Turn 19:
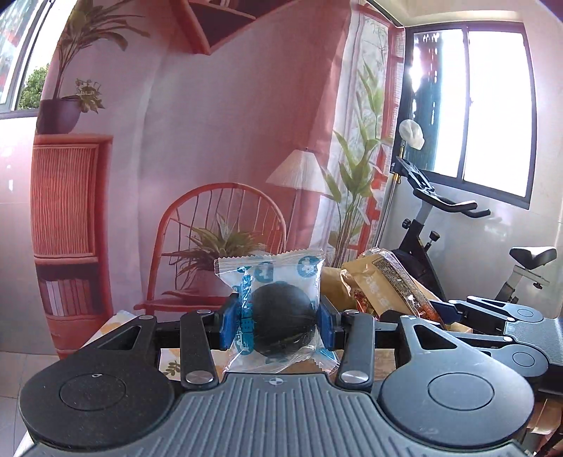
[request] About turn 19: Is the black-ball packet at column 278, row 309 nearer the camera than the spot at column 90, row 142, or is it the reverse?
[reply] the black-ball packet at column 278, row 309
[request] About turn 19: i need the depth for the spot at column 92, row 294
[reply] 568mm
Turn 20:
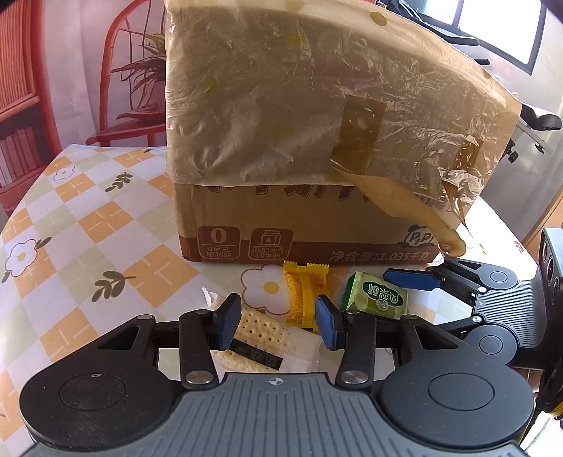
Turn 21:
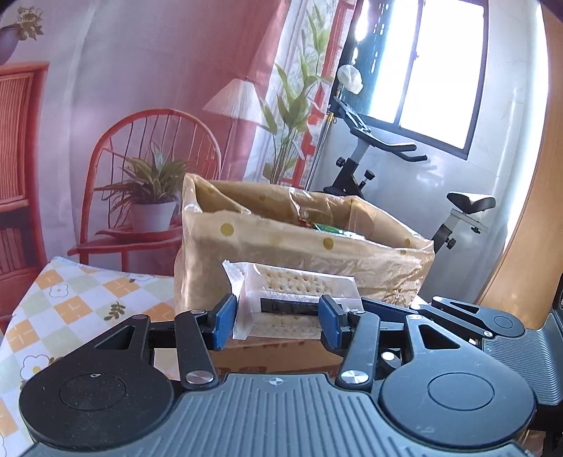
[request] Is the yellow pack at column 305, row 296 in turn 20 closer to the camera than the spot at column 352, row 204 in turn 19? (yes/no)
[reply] yes
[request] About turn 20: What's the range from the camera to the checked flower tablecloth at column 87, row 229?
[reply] 261mm
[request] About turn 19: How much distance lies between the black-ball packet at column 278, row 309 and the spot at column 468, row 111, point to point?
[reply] 1938mm
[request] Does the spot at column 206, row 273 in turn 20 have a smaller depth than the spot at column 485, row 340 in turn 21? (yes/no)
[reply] no
